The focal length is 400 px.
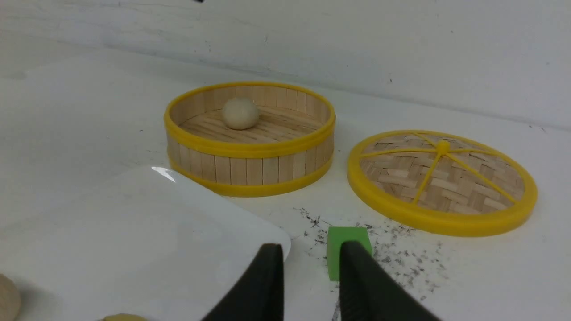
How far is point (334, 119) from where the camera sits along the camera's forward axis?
50.2cm

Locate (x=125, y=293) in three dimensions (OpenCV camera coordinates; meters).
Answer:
(-0.140, 0.104, 0.338)

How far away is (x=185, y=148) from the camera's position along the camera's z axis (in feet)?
1.523

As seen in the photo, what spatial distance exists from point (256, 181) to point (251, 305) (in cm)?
37.8

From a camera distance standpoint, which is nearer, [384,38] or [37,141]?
[37,141]

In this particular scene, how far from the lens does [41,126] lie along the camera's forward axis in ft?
2.021

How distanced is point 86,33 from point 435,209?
3.269ft

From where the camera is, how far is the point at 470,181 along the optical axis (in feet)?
1.476

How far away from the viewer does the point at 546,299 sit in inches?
13.53

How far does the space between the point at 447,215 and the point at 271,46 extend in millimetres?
539

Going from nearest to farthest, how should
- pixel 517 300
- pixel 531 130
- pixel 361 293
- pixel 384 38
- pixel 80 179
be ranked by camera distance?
pixel 361 293 → pixel 517 300 → pixel 80 179 → pixel 531 130 → pixel 384 38

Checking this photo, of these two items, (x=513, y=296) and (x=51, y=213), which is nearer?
(x=513, y=296)

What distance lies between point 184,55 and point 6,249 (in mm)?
643

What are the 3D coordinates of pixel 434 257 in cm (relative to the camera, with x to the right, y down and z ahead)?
(13.4, 8.6, 38.7)

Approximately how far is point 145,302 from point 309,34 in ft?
1.931

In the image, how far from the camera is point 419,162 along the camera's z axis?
47.7cm

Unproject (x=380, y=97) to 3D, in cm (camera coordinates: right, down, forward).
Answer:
(16.3, -13.1, 75.9)

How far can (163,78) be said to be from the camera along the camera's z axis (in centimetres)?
82.5

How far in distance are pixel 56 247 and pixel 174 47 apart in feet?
2.136

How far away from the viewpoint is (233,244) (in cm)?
39.1

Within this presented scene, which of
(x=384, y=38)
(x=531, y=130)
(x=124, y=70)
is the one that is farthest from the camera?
(x=124, y=70)

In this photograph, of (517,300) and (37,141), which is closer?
(517,300)

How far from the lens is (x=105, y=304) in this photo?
328mm
